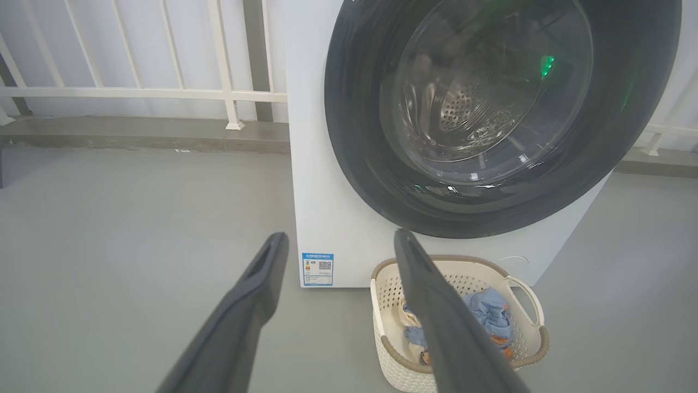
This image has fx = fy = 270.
Say the depth of the point at (410,140). Reply in plain English. Its depth is about 456mm.
Now find how far the point at (410,140) is from the point at (527,319). Reply in plain English. It's about 383mm.
is the point at (481,369) nearer to camera compared to the point at (531,22) yes
need distance the point at (573,149) to the point at (481,369)
Reply in plain English. Somewhere around 508mm.
Need depth of the point at (553,346) from the camera. Reply in plain English. About 546mm from the camera.
From where the camera stands, is the point at (573,149) or the point at (151,222) closer? Reply in plain English. the point at (573,149)
I want to know how far the point at (531,22) is from the point at (151,222). Reply in plain English. About 994mm.
